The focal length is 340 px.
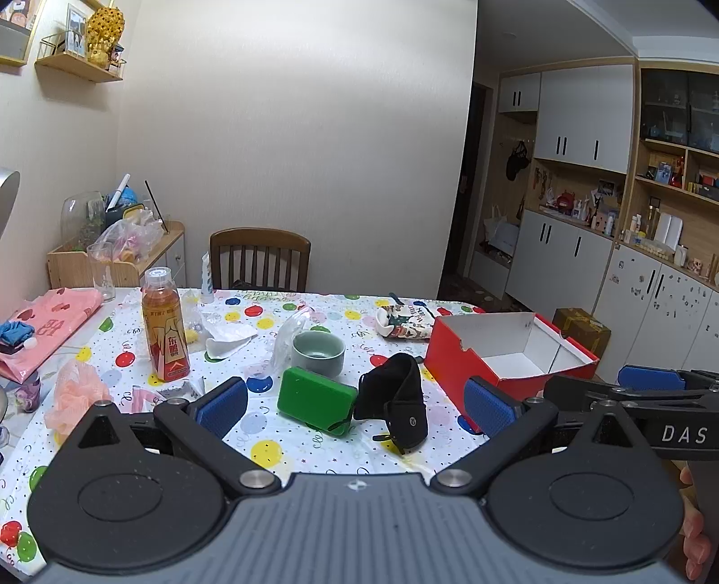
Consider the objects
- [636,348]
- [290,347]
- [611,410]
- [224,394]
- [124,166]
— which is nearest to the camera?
[611,410]

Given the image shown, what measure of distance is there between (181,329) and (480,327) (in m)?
0.568

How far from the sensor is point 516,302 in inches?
111.82

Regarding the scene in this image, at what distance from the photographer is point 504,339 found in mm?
698

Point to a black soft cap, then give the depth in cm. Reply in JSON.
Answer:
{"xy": [396, 402], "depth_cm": 44.1}

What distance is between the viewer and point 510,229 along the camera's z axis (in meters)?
2.961

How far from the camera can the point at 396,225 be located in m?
1.583

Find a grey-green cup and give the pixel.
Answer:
[317, 354]

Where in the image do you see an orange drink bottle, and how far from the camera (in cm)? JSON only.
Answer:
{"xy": [164, 324], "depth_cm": 46.2}

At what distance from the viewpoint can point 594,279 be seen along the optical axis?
6.267 ft

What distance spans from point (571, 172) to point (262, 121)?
8.297 ft

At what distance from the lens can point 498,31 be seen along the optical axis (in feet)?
5.981

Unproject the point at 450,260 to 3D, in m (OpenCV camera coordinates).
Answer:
(1.010, -0.422, 3.530)

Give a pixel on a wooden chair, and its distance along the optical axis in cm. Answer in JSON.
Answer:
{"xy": [259, 258], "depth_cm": 147.4}

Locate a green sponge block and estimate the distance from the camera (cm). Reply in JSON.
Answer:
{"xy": [314, 399], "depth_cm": 45.2}

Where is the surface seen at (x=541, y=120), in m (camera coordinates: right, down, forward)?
(1.567, -1.523, 2.253)

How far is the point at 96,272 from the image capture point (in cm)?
68.8

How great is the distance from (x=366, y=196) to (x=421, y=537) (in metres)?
1.536

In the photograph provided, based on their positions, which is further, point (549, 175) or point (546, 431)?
point (549, 175)

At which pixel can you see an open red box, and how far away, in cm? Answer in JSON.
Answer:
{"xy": [508, 354], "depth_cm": 71.9}

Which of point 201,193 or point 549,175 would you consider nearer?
point 201,193

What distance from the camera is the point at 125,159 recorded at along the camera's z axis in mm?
1129

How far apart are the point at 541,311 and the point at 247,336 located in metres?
2.476
